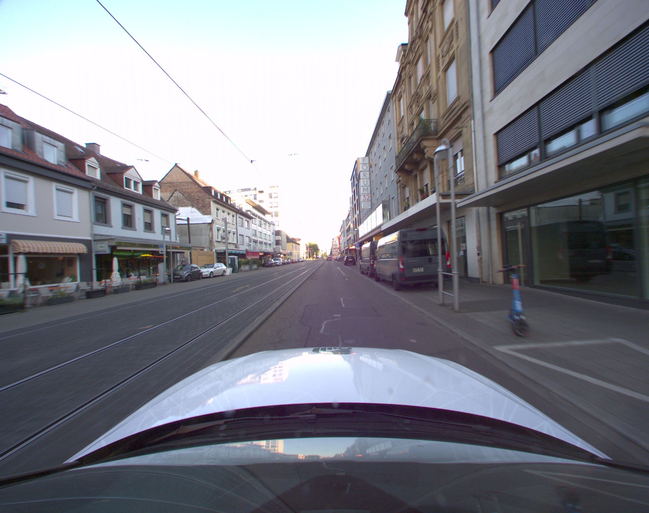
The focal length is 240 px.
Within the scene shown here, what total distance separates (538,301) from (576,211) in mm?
6216

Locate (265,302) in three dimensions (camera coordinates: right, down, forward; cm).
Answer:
(-206, 153, 790)

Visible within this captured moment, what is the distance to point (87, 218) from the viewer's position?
1666cm

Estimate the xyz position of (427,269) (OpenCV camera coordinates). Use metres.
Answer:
(3.79, 0.54, 9.39)

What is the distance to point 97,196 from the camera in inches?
690

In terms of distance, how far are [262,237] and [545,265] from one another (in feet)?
190

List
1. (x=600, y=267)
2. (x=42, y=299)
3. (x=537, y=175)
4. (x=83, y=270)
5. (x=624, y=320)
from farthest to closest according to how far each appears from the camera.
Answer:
(x=83, y=270)
(x=42, y=299)
(x=600, y=267)
(x=537, y=175)
(x=624, y=320)

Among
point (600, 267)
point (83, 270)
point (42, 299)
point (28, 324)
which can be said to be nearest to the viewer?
point (28, 324)

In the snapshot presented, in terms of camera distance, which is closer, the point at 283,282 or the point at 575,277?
the point at 575,277

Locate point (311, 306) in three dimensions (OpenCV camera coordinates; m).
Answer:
(-0.55, 1.57, 7.47)

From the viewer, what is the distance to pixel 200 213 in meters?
34.6

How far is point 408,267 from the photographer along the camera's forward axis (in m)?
9.40

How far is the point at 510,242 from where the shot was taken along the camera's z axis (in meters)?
9.56

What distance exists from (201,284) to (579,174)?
19.3m

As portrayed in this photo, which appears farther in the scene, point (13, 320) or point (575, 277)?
point (575, 277)

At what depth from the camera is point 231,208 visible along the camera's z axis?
40.7 meters

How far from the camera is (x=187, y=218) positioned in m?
28.3

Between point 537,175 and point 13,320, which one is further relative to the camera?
point 13,320

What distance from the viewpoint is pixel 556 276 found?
9.57 metres

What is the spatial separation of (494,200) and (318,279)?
1083cm

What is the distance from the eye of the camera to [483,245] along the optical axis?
10419 mm

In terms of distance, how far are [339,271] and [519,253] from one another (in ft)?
52.2

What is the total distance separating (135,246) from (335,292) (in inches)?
685
